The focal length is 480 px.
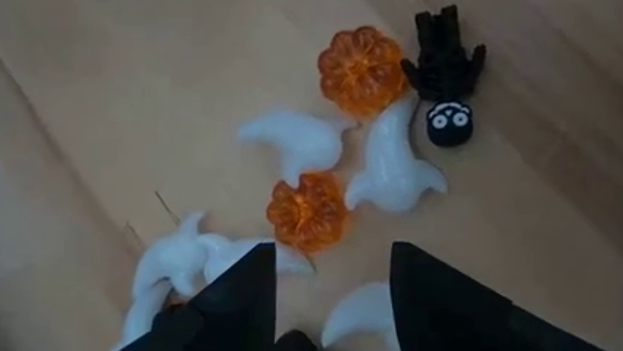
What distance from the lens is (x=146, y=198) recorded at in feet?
0.536

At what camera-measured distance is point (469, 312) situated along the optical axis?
72 millimetres

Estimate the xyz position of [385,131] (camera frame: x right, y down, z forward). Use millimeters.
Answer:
(19, -12, 129)

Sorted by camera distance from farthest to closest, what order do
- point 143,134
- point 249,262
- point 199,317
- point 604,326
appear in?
point 143,134
point 604,326
point 249,262
point 199,317

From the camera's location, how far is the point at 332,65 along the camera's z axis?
135 millimetres

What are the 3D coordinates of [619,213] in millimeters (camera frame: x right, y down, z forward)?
(73, 9, 117)

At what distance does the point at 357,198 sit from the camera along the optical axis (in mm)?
130

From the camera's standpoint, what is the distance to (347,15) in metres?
0.140

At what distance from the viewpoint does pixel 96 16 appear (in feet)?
0.562

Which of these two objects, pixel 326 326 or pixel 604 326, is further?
pixel 326 326

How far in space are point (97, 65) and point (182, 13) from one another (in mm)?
39

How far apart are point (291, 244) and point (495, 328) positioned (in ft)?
0.257

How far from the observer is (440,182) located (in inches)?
5.10

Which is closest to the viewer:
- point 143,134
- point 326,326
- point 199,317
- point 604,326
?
point 199,317

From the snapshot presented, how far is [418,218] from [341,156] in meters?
0.027

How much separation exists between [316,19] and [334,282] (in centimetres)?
7.7

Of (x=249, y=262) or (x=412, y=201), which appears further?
(x=412, y=201)

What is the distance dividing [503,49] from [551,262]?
0.055 metres

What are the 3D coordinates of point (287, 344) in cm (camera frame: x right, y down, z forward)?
(-0.7, 4.9, 13.9)

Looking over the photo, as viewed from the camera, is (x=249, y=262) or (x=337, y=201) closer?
(x=249, y=262)

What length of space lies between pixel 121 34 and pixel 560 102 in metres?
0.141

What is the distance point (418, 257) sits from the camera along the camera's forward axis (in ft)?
0.317

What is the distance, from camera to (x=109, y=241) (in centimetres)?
16.8
